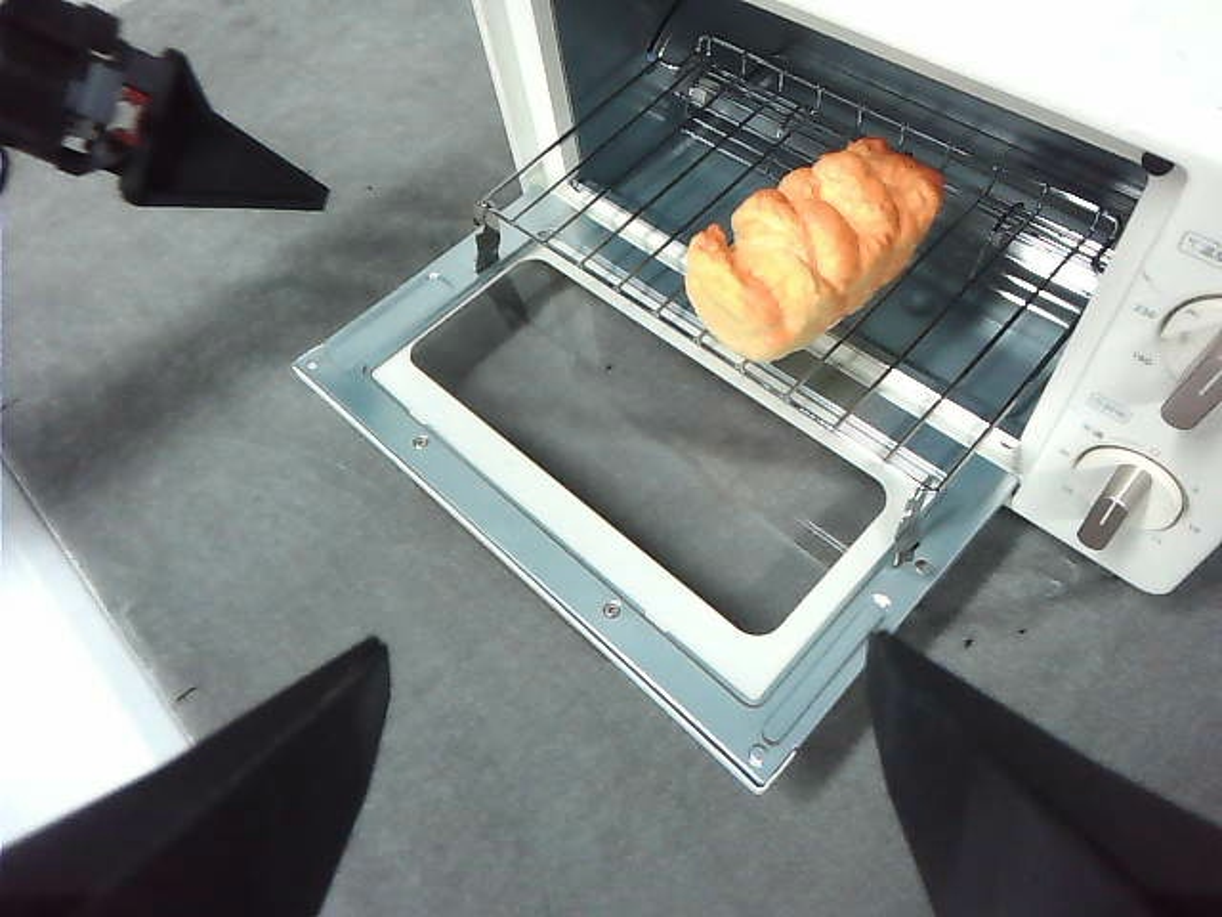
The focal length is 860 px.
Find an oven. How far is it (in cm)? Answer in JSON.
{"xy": [728, 516], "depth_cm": 40.1}
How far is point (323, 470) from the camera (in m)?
0.438
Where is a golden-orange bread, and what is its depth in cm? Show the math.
Location: (825, 237)
Endpoints: (705, 320), (928, 166)
Size in pixels = √((928 - 705)² + (320 - 166)²) = 271 px
True size ≈ 10.5 cm
Depth = focal length · true size / size in pixels = 860 · 10.5 / 271 = 33.3 cm
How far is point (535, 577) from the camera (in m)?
0.360
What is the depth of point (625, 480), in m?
0.416
